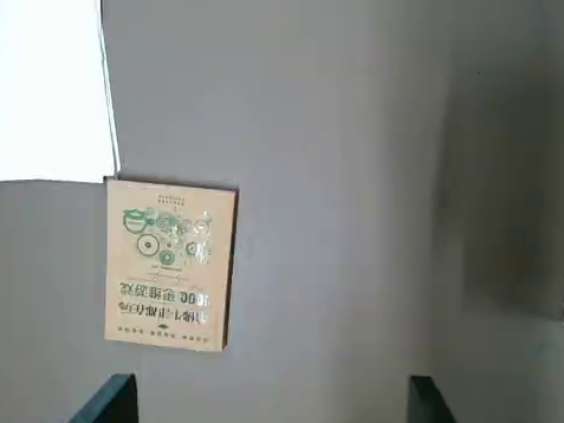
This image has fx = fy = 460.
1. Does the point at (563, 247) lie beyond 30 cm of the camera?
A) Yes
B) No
A)
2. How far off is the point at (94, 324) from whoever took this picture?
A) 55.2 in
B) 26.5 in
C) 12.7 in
B)
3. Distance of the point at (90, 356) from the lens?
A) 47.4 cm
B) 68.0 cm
B)
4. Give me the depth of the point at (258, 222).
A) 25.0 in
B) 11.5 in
A)
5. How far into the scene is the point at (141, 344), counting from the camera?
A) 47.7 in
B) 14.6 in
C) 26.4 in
C)
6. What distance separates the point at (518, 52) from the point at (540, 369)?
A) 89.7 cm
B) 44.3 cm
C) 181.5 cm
B)
